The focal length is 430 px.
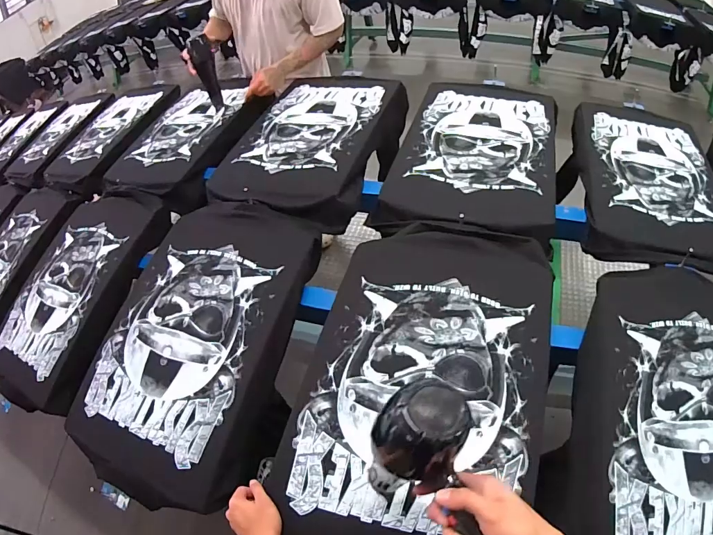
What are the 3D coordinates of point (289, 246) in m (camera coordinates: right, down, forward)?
(-0.151, -0.045, 0.942)

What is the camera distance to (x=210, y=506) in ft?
2.022

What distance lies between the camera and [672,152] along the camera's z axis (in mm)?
956

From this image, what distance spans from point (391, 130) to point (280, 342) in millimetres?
816

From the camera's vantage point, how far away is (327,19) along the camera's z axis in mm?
1269

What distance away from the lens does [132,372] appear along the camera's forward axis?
2.576 ft

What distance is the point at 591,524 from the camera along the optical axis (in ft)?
1.621

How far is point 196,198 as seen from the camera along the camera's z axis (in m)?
1.136

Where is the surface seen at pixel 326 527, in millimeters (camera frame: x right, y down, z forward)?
(-64, 394, 566)

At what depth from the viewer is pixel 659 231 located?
2.615 ft

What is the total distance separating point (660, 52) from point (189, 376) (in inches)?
122.40

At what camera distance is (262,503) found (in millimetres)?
570

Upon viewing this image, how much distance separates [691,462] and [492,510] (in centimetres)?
46.8

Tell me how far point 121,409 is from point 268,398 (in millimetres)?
316

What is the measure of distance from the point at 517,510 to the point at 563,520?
345 millimetres

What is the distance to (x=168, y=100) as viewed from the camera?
5.276 ft

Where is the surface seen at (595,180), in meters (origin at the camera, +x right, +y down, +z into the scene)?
(0.595, -0.221, 0.937)

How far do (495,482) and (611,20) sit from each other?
2.789 meters
